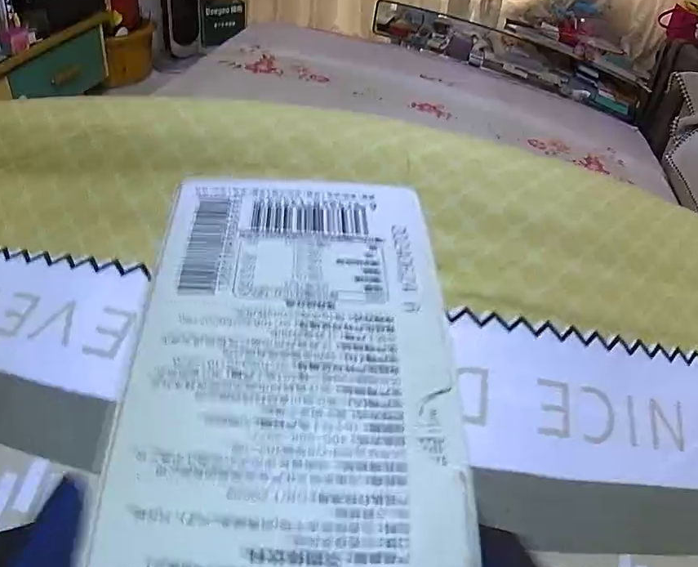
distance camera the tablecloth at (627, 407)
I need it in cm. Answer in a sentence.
It's roughly 14.7 cm from the lens.
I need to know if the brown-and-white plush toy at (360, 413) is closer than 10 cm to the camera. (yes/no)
I can't tell, because I don't see any brown-and-white plush toy.
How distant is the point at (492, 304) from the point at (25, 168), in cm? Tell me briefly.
Roughly 19.3 cm.
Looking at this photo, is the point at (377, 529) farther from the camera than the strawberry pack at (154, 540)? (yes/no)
I can't spot any strawberry pack.
